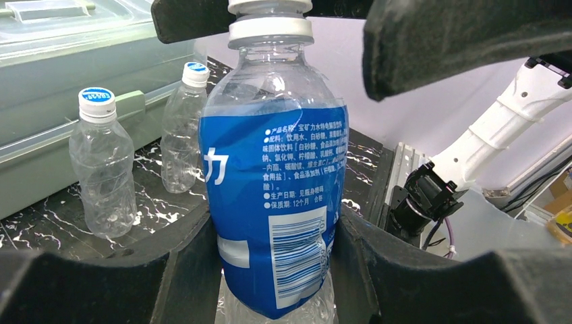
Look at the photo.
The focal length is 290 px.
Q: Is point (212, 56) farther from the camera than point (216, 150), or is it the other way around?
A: Point (212, 56).
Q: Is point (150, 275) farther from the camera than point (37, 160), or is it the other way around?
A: Point (37, 160).
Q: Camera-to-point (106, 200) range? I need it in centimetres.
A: 33.5 centimetres.
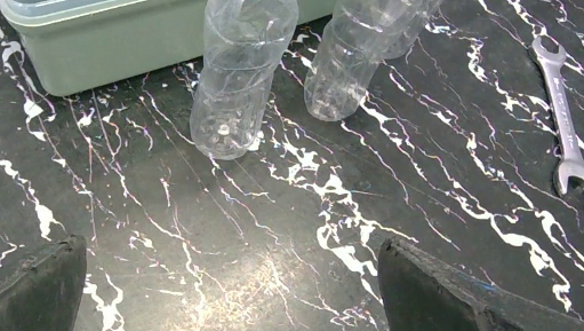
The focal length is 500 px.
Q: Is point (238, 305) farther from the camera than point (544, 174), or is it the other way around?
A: Point (544, 174).
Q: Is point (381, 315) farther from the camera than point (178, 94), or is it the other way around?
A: Point (178, 94).
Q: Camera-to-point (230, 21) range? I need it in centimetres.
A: 31.0 centimetres.
